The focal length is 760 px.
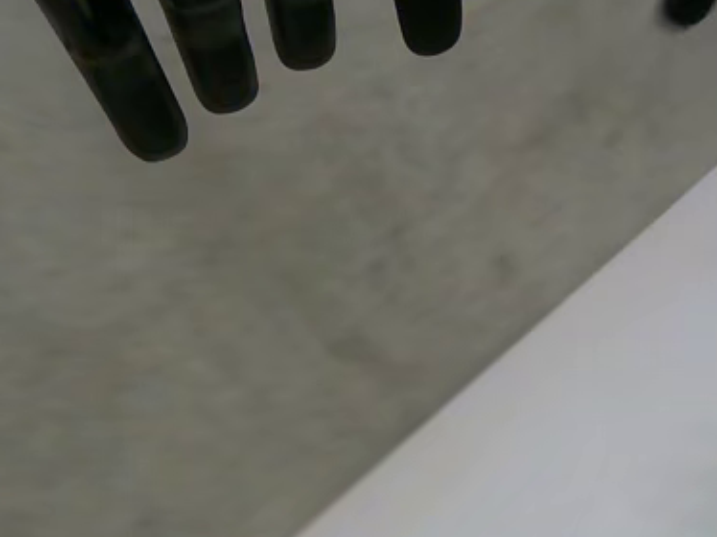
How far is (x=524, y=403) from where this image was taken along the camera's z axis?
613 millimetres

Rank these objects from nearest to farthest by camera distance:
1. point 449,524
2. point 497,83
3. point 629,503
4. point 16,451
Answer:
point 629,503, point 449,524, point 16,451, point 497,83

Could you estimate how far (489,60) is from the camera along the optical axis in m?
0.80

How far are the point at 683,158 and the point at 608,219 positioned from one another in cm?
13.2

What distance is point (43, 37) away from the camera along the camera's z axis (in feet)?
2.23

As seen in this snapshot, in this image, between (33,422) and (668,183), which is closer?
(33,422)

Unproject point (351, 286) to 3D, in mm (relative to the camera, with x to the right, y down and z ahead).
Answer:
(-5, 18, 737)

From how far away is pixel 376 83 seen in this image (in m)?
0.76

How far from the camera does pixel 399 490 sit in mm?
630

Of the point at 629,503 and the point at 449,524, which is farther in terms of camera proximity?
the point at 449,524

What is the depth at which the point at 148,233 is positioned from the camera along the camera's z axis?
69.1cm

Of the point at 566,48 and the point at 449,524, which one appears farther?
the point at 566,48

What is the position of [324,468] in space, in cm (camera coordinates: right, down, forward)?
(-3.1, 19.1, 71.7)

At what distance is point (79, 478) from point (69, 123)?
0.998 feet

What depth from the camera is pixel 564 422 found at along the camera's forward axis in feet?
1.75

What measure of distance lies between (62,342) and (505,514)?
0.41 meters

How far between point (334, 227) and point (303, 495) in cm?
25.7

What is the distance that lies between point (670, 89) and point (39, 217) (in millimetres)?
681

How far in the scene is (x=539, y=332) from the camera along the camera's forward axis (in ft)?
2.47

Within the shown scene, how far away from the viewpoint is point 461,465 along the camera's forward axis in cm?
58.7

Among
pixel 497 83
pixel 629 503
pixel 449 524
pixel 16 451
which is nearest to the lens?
pixel 629 503

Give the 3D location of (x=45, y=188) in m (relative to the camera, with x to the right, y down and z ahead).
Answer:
(-0.263, -0.066, 0.672)

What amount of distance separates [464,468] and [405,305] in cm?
21.2
